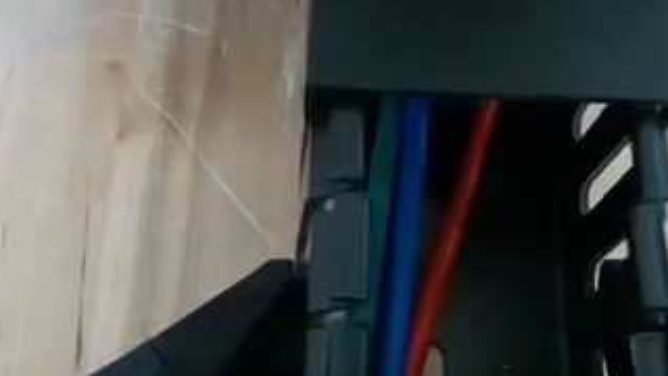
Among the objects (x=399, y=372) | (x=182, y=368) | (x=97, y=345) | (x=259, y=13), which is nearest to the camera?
(x=182, y=368)

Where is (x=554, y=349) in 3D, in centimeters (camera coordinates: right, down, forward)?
(3.6, 2.7, 10.9)

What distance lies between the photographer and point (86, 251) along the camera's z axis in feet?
0.39

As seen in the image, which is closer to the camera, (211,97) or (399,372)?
(399,372)

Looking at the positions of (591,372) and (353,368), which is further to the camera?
(591,372)

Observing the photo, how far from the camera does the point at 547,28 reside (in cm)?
8.6

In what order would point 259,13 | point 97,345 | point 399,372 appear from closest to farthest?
point 399,372
point 97,345
point 259,13

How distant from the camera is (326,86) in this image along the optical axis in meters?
0.08

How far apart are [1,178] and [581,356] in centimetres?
10.3

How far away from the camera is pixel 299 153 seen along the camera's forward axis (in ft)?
0.42

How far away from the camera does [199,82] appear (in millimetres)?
134

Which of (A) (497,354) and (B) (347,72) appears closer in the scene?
(B) (347,72)

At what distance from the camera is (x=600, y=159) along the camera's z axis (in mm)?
100

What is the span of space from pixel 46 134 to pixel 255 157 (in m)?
0.04

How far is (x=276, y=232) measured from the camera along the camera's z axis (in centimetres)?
12.2

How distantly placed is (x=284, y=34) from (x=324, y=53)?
0.193ft

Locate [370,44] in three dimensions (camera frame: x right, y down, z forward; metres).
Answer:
(0.005, -0.018, 0.084)

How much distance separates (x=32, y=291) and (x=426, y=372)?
0.220 ft

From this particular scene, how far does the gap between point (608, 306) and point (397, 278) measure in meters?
0.03

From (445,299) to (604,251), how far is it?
0.090ft

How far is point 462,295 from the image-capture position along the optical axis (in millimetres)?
112

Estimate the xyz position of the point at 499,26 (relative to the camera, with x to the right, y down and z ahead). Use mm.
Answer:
(22, -21, 86)

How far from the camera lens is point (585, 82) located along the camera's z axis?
83 mm
